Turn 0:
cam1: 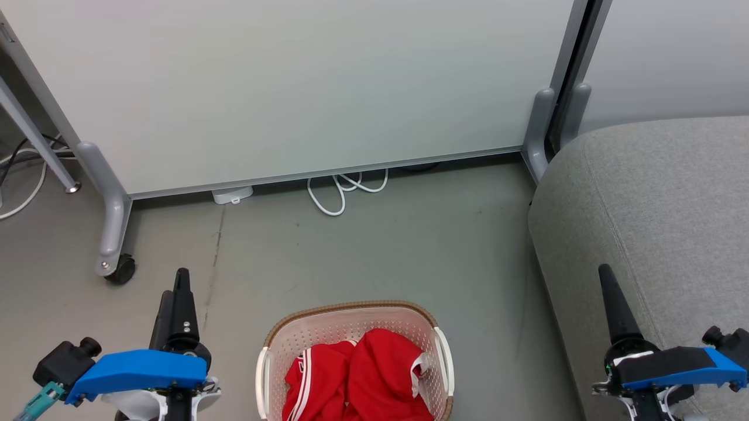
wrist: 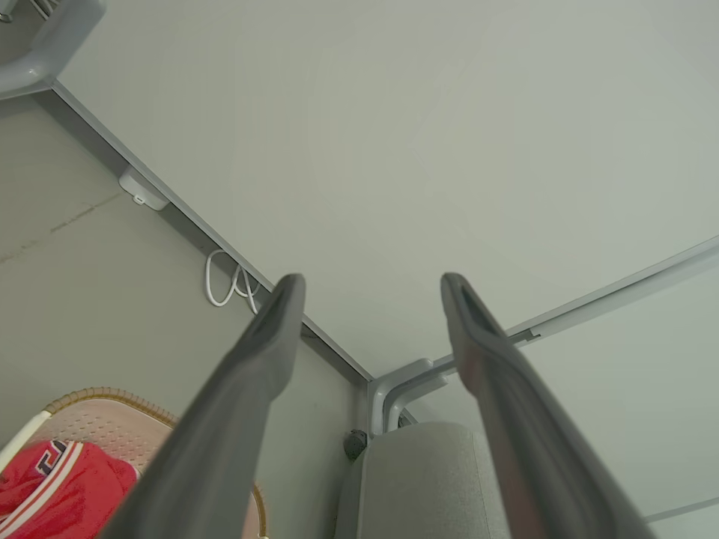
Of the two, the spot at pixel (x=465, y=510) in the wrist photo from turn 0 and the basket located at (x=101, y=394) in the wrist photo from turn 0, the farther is the spot at pixel (x=465, y=510) in the wrist photo from turn 0.
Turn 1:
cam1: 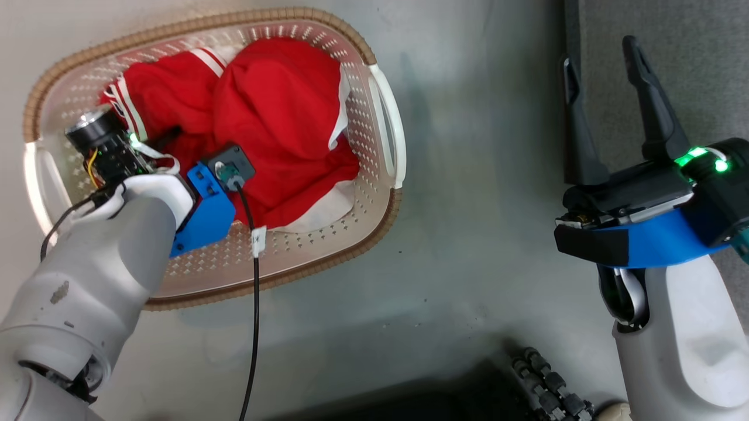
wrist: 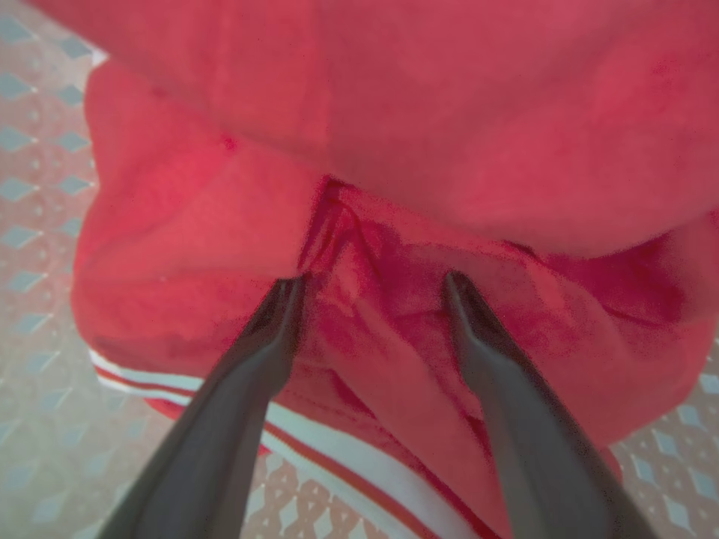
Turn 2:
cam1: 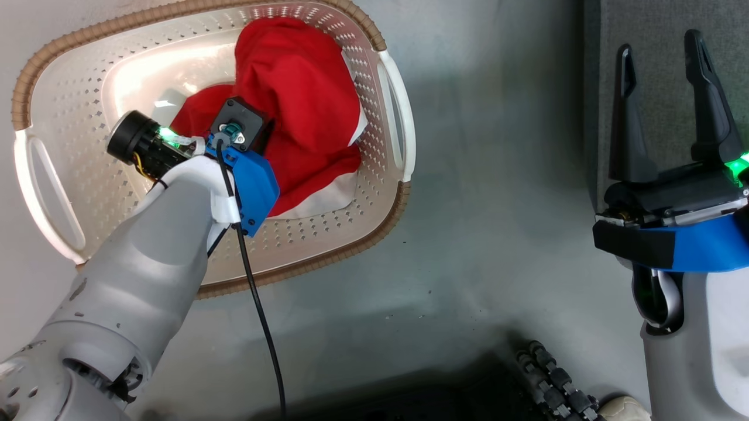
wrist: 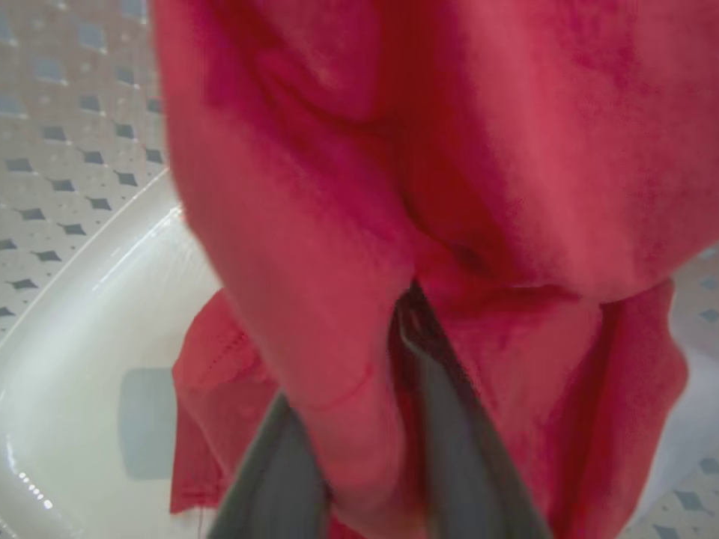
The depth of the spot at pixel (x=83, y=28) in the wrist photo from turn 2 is 92mm.
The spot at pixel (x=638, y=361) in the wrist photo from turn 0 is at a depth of 869mm.
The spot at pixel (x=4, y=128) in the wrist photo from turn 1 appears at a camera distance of 100mm.
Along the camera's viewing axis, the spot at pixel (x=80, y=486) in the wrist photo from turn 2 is 153mm out.
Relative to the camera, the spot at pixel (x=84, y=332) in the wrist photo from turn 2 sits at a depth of 153mm.
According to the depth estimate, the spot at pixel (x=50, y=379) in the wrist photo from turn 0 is 489mm from the camera.
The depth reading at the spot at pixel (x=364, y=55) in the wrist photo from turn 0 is 550mm.
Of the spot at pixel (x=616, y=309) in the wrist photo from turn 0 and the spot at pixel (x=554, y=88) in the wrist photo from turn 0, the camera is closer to the spot at pixel (x=554, y=88) in the wrist photo from turn 0.
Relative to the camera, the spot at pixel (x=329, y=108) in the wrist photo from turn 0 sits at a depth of 602mm.
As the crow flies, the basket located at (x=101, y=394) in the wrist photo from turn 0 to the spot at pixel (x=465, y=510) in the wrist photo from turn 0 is 517mm.
